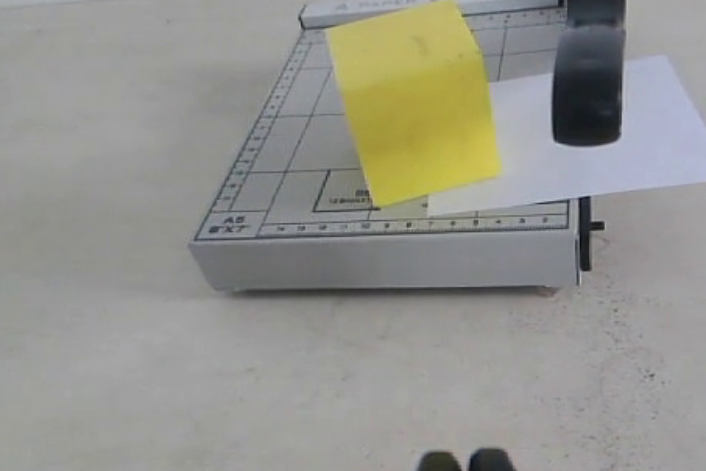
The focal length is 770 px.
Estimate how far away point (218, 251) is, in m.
0.35
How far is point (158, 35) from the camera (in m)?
0.61
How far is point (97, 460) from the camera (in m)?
0.32
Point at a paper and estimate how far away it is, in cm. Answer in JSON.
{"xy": [410, 66], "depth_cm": 31.3}
